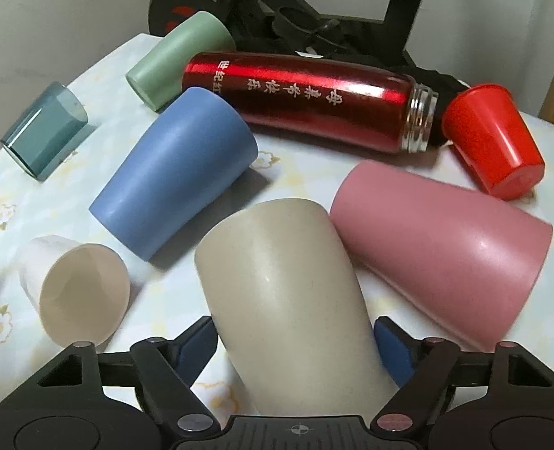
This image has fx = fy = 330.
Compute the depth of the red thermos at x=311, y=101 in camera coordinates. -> approx. 22.1 centimeters
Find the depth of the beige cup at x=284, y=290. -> approx. 12.1 centimeters
